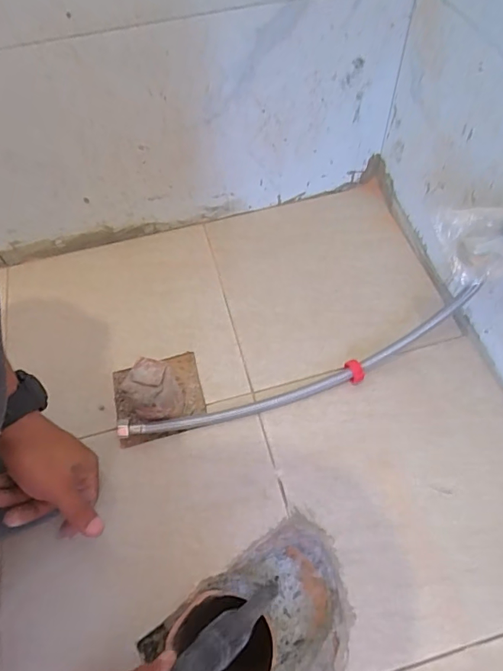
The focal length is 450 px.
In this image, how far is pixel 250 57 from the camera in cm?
51.6

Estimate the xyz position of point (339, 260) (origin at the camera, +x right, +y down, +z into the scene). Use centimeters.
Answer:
(12.7, -10.7, 65.1)

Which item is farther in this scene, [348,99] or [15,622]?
[348,99]

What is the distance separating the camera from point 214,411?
0.54 meters

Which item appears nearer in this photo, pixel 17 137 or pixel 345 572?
pixel 345 572

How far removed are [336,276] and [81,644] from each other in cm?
51.2

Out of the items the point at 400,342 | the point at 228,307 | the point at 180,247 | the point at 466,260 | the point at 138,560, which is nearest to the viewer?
the point at 466,260

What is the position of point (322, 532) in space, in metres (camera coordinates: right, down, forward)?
(0.073, 0.203, 0.462)

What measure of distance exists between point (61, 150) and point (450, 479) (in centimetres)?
58.2

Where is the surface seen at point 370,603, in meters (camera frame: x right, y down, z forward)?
(0.113, 0.254, 0.426)

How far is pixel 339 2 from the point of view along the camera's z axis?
1.570 ft

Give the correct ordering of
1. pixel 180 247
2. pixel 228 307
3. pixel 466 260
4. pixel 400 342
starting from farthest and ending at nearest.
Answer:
1. pixel 180 247
2. pixel 228 307
3. pixel 400 342
4. pixel 466 260

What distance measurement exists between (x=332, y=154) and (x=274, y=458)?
436 mm

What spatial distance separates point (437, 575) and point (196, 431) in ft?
0.94

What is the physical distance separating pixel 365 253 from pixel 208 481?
38.4 centimetres

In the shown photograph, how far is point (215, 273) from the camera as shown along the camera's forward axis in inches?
25.68

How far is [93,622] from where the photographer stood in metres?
0.43

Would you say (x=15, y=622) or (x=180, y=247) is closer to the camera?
(x=15, y=622)

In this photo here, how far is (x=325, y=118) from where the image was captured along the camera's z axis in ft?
1.98

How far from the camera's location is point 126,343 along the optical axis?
60.1cm

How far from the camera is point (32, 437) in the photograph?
16.43 inches

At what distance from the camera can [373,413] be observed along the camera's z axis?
0.53 metres

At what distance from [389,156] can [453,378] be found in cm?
34.4
